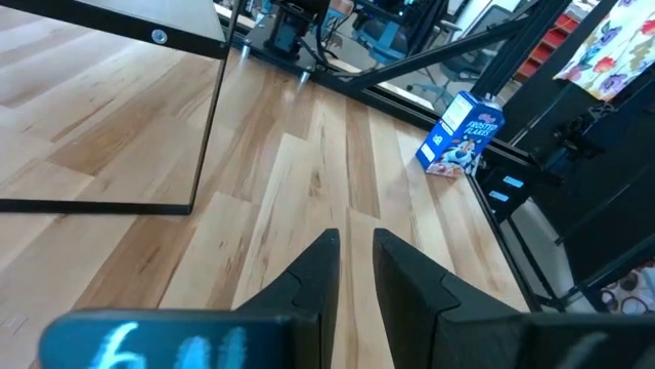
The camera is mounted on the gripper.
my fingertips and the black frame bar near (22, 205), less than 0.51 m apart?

yes

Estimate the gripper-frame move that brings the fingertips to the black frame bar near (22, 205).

left: 0.219 m / down: 0.032 m / forward: 0.107 m

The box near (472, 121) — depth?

about 0.460 m

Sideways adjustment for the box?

right: 0.186 m

